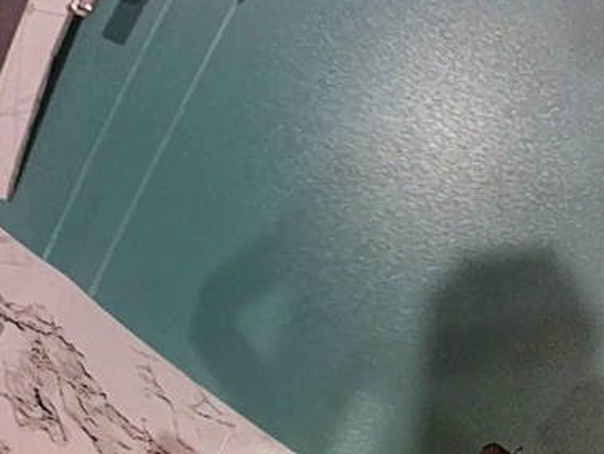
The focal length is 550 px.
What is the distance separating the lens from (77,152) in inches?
5.96

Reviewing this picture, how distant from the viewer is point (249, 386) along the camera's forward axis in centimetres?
13.5

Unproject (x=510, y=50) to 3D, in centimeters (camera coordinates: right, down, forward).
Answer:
(5.0, -4.1, 11.9)

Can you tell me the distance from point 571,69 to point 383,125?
0.048 metres

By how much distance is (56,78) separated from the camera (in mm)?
154

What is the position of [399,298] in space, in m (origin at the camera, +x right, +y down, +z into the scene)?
(0.023, 0.017, 0.126)

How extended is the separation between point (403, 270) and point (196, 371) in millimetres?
60

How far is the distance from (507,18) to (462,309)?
2.74 inches

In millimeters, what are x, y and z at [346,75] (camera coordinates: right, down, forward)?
(11, -37, 130)

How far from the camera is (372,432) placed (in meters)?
0.127

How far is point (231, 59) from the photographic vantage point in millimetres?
138

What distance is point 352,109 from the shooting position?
0.129 meters

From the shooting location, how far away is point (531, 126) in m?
0.117

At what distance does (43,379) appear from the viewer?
6.12 inches

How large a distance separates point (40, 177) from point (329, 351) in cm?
10.2

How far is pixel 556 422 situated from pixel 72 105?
0.159m

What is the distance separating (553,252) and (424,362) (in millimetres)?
39

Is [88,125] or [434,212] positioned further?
[88,125]

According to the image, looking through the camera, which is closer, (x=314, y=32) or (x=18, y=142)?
(x=314, y=32)

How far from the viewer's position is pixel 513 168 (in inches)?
4.67

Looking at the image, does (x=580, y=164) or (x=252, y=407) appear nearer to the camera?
(x=580, y=164)
